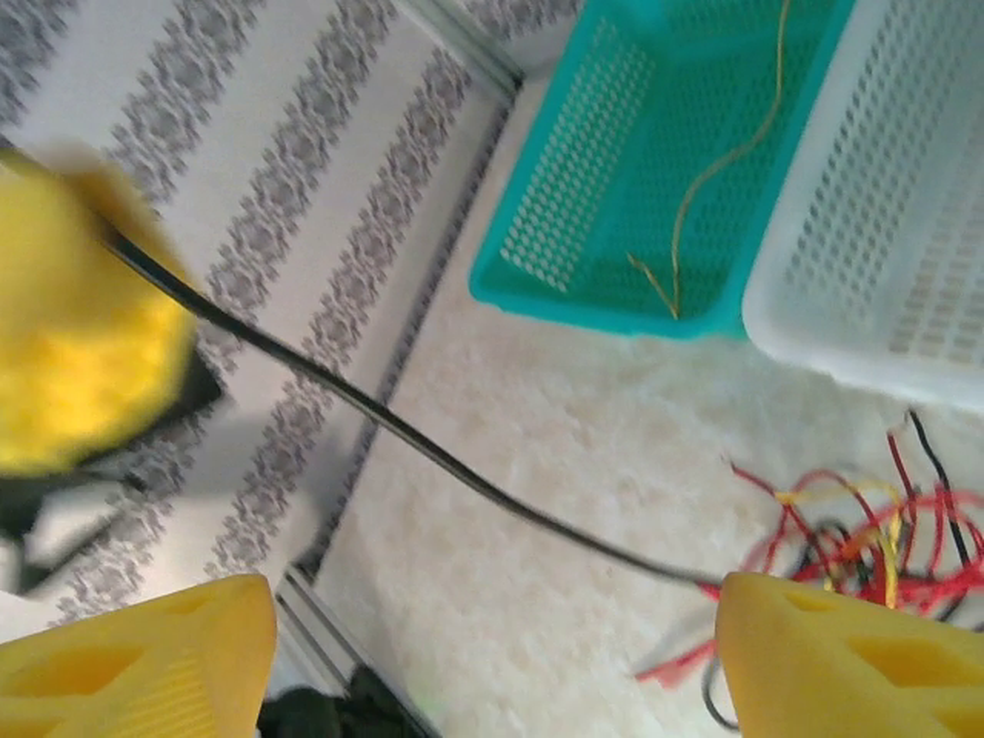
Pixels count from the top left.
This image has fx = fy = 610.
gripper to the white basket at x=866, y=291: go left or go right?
Right.
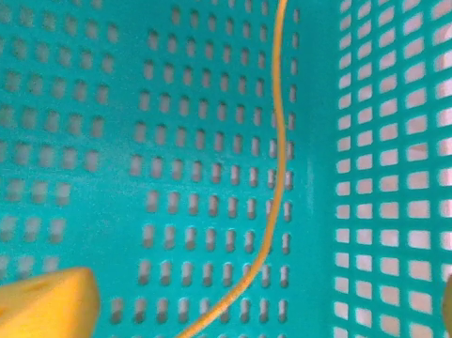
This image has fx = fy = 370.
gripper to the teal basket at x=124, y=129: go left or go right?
Left.
